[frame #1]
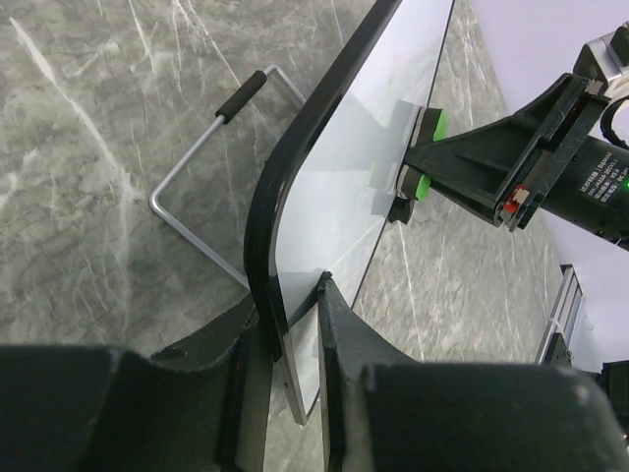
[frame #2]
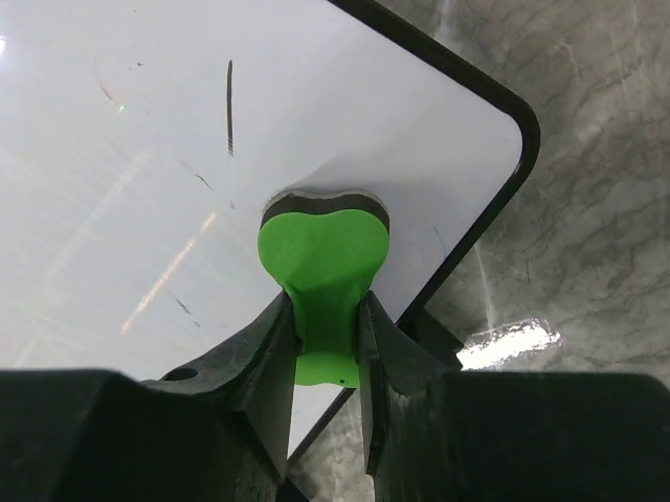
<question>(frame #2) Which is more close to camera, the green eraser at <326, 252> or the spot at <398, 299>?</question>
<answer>the green eraser at <326, 252></answer>
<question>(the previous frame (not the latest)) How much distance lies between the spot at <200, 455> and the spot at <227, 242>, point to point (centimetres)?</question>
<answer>about 20.1 cm</answer>
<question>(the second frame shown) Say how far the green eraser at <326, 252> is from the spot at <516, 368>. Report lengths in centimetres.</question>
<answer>about 11.0 cm</answer>
